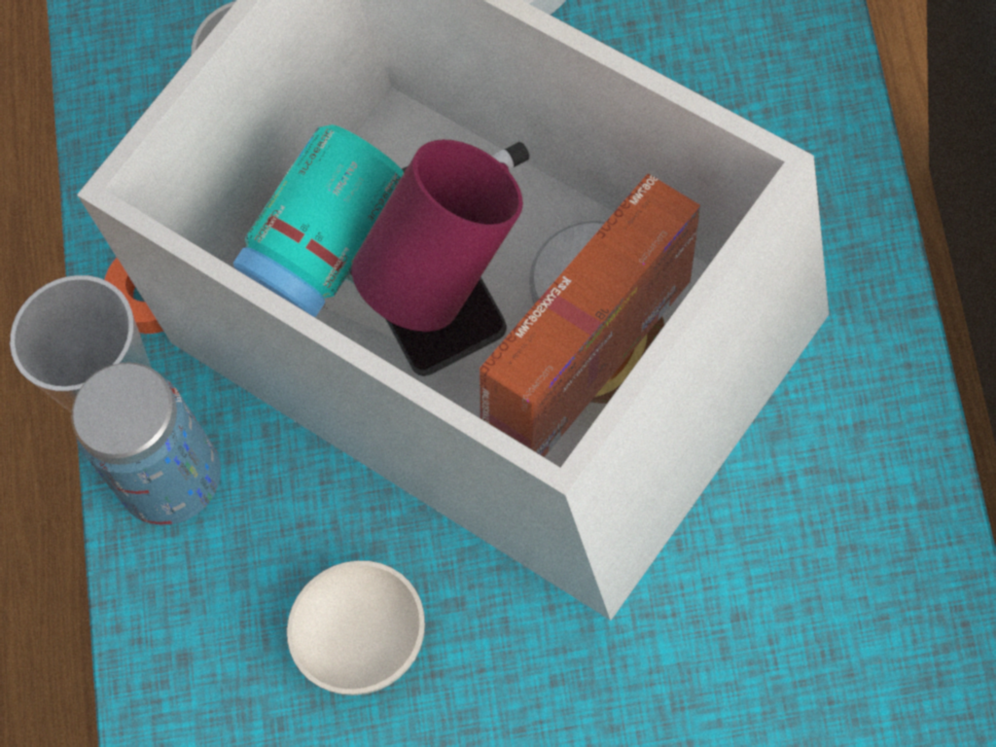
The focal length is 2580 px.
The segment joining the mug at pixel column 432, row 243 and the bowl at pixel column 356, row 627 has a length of 0.28 m.
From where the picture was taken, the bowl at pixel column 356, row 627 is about 1.70 m away.
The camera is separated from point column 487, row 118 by 1.81 m.
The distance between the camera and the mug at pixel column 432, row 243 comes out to 1.59 m.
